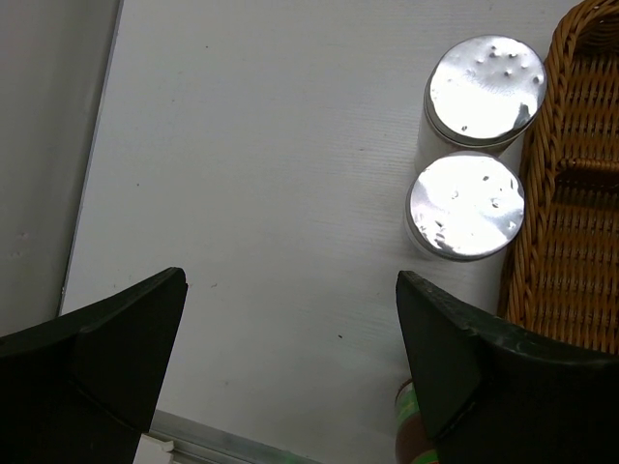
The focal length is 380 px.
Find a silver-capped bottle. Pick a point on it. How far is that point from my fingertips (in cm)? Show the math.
Where the fingertips would meet: pixel (288, 278), depth ≈ 14.9 cm
Silver-capped bottle: pixel (485, 94), depth ≈ 19.6 cm
Forward = object depth − fingertip depth = 19.6 − 14.9 = 4.7 cm
Right of the fingertips ≈ 10.0 cm
Down from the fingertips ≈ -9.0 cm
Total distance = √(forward² + right² + down²) = √(4.7² + 10.0² + (-9.0)²) = 14.3 cm
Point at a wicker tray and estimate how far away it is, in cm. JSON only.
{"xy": [559, 282], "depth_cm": 30.9}
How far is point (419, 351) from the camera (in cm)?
11.9
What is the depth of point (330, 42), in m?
0.373
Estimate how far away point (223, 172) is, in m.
0.391
